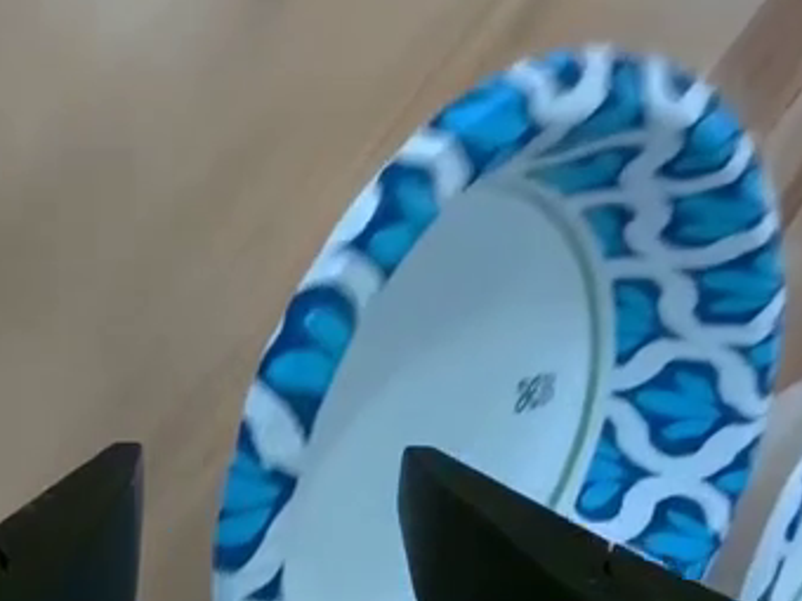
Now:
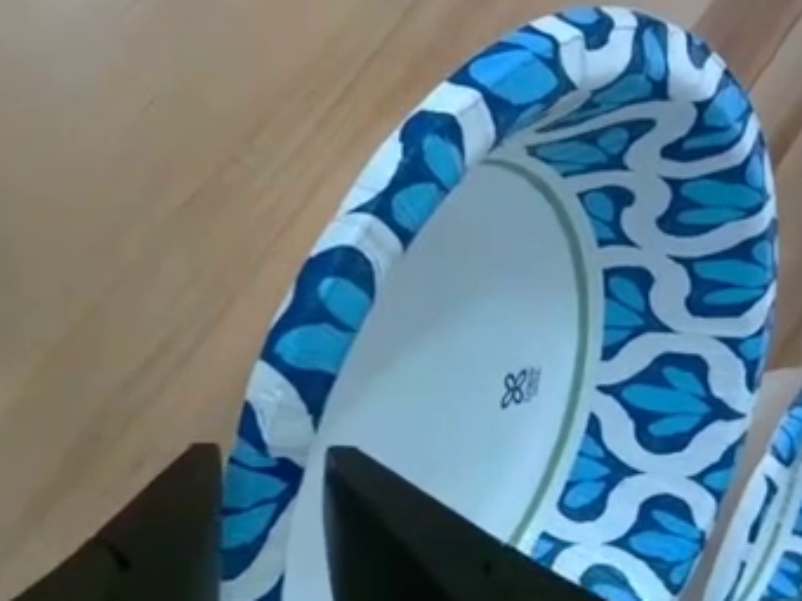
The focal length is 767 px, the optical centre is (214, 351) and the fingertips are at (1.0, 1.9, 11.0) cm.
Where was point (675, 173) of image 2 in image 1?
[672, 191]
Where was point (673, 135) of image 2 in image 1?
[664, 158]
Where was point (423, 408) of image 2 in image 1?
[431, 415]
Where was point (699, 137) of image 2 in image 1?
[690, 159]
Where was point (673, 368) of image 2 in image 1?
[684, 374]
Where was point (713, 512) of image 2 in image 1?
[728, 514]
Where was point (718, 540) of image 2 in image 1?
[748, 542]
